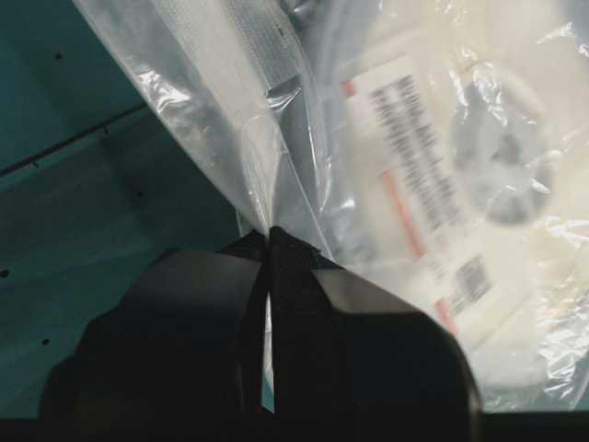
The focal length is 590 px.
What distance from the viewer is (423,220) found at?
19.4 cm

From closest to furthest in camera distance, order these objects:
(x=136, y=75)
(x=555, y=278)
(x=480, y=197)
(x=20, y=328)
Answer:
(x=20, y=328)
(x=136, y=75)
(x=480, y=197)
(x=555, y=278)

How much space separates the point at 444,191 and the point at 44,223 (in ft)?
0.415

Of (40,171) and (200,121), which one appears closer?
(40,171)

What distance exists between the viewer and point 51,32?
141 mm

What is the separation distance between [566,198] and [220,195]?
150 millimetres

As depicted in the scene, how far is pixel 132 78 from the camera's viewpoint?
0.160m

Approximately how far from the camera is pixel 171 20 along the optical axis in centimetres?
16.4

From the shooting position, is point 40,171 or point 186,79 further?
point 186,79

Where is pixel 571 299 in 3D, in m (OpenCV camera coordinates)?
(0.119, 0.034, 0.240)

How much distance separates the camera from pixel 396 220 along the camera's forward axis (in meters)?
0.189

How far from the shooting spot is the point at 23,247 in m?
0.136

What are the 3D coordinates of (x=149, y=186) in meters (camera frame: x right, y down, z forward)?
(-0.035, -0.008, 0.152)

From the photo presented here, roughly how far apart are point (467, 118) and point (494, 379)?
0.322 ft

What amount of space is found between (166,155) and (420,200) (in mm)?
86

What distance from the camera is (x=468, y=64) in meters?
0.203

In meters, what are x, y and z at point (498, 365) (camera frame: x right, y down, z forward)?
(0.081, 0.056, 0.219)

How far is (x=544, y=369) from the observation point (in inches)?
9.15

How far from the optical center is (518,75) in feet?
0.722

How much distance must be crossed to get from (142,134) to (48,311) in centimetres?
5.0

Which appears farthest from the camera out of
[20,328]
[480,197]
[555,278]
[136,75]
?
[555,278]

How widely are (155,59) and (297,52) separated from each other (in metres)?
0.042
